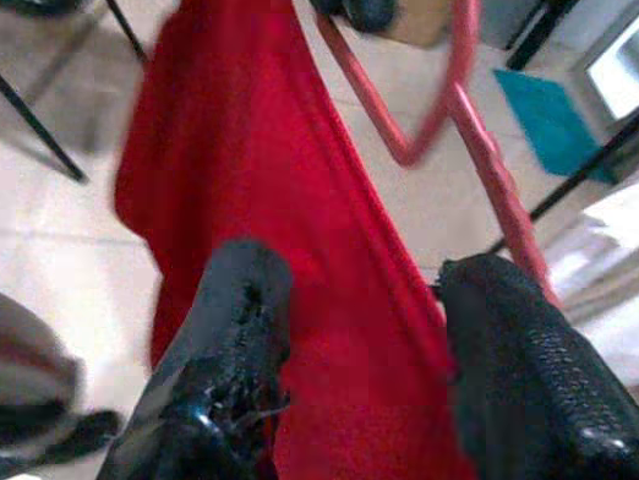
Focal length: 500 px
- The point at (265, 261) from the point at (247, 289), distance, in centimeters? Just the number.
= 0.8
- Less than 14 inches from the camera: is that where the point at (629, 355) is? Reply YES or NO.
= NO.
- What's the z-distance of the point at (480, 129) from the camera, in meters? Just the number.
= 0.107
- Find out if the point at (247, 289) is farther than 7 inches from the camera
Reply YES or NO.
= NO.
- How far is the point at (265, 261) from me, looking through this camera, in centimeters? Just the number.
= 8.2
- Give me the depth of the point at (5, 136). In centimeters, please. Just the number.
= 99.9
